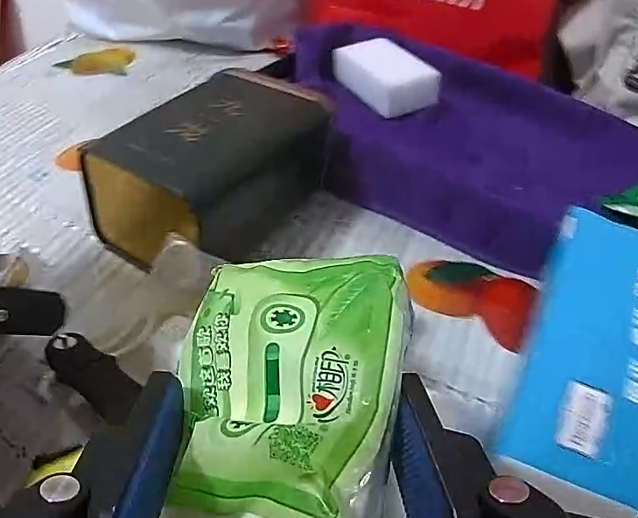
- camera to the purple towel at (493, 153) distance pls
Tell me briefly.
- Its depth is about 38.6 centimeters.
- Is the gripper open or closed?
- The gripper is open, with its jaws apart on either side of a green pack.
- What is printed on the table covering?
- The table covering has colorful fruit printed on it.
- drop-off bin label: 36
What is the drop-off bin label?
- The drop-off bin label is 36.
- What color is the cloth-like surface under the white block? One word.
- Purple
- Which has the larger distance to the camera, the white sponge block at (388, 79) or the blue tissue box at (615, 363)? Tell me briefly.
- The white sponge block, it's more distant.
